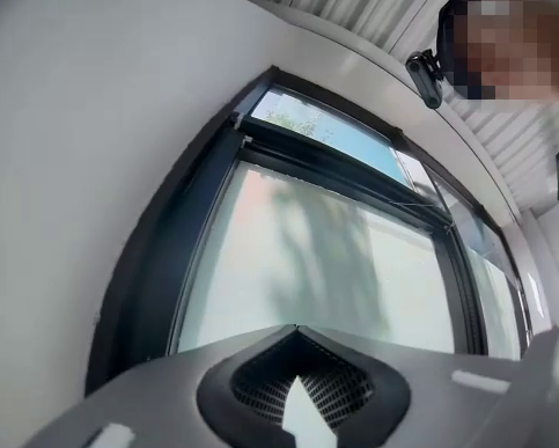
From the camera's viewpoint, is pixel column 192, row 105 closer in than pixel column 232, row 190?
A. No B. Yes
B
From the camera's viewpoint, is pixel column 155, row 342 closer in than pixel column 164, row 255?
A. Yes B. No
A
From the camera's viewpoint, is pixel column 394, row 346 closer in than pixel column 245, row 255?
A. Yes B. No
A
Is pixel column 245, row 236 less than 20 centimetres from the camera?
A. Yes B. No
B
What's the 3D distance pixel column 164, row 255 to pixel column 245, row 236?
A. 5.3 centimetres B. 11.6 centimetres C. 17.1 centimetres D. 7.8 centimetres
C
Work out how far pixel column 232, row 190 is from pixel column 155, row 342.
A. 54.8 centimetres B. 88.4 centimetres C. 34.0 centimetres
C
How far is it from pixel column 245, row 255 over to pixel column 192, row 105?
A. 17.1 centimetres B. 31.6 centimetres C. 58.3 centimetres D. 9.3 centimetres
B
